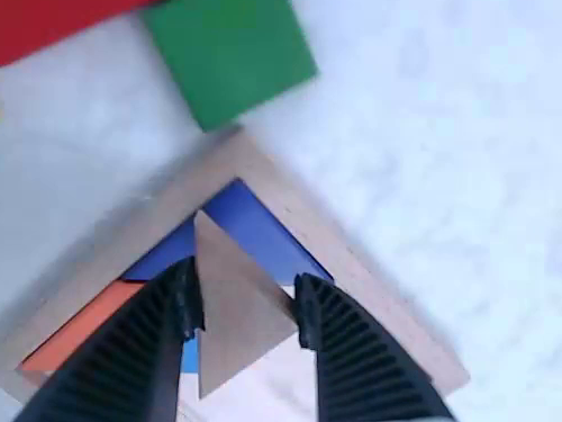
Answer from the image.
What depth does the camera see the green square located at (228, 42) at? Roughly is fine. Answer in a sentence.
The green square located at (228, 42) appears at a camera distance of 13 cm.

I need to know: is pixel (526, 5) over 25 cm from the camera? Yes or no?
No

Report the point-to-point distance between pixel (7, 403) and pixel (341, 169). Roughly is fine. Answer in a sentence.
The direct distance between pixel (7, 403) and pixel (341, 169) works out to 15 cm.

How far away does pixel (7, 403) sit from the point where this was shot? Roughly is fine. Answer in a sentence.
The z-distance from the camera to pixel (7, 403) is 18 cm.

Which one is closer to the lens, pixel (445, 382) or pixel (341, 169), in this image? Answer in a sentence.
Of pixel (445, 382) and pixel (341, 169), the lower depth value goes to pixel (341, 169).

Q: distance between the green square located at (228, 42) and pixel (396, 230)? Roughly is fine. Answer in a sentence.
A string stretched from the green square located at (228, 42) to pixel (396, 230) would measure 7 cm.

